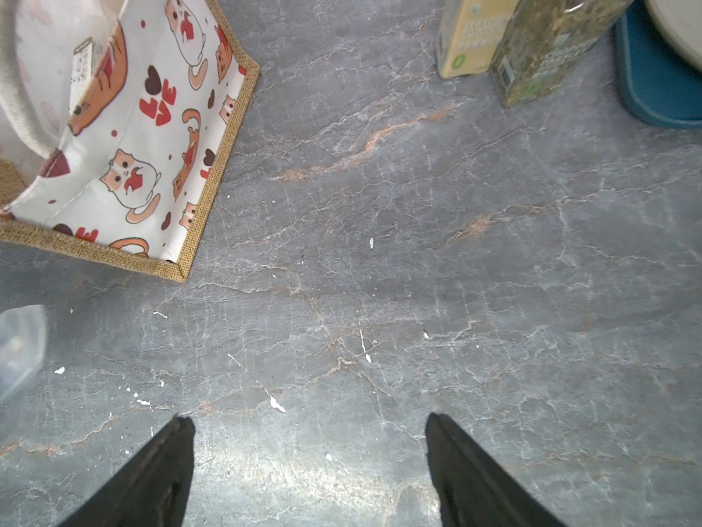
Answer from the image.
Distance from the claw tips to the blue tray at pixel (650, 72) is estimated at 34.8 cm.
Distance from the claw tips to the canvas bag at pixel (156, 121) is estimated at 20.4 cm.
